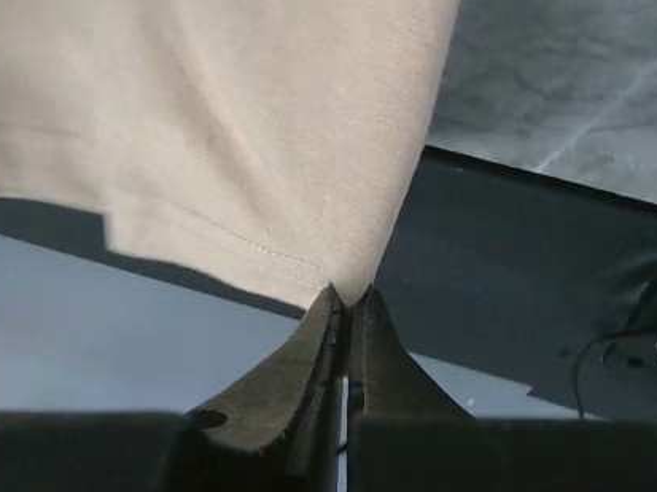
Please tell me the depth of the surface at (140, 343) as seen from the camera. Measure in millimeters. 379 millimeters.
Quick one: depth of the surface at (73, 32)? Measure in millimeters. 197 millimeters.
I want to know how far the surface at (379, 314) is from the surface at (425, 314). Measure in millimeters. 147 millimeters.
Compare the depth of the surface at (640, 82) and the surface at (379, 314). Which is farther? The surface at (640, 82).
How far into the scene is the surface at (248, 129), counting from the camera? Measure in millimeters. 181 millimeters.
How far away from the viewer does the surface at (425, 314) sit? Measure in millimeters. 267 millimeters.
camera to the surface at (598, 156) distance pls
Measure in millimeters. 184 millimeters.
